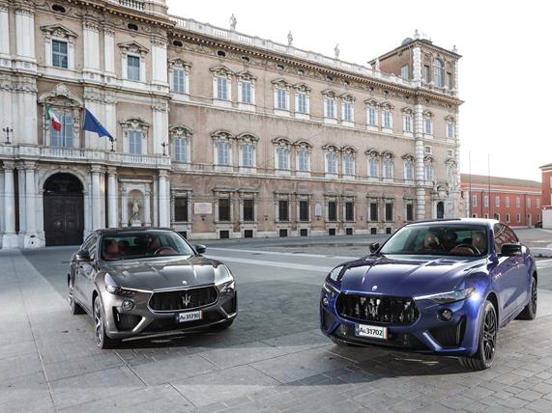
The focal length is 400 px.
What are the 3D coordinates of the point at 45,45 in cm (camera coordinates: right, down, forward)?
(-1528, -1069, 2640)

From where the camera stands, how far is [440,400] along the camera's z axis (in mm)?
3439

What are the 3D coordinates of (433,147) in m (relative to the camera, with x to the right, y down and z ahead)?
(19.37, -7.31, 48.87)

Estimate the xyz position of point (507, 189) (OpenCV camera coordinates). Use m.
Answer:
(39.21, -2.87, 67.48)

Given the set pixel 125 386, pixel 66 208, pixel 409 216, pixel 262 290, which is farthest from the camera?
pixel 409 216

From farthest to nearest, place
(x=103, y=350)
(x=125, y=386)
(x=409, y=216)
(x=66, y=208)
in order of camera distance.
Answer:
(x=409, y=216) → (x=66, y=208) → (x=103, y=350) → (x=125, y=386)

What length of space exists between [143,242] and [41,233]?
23.1 m

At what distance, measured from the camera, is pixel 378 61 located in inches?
1961

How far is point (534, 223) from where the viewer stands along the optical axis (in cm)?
7105

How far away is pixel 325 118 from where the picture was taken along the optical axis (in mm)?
40110

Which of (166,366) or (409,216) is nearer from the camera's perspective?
(166,366)

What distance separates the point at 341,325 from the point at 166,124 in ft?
95.7

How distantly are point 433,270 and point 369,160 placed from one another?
40.5m

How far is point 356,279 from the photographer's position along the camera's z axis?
4.40 metres

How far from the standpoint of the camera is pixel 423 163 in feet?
155

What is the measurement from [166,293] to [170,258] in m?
1.31

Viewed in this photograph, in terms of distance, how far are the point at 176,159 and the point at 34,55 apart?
454 inches

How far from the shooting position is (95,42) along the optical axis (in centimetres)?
2800

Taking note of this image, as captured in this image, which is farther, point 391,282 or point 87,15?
point 87,15

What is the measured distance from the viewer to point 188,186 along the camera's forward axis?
105 feet

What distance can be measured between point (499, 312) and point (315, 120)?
36.3 meters

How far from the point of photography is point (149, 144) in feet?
99.4
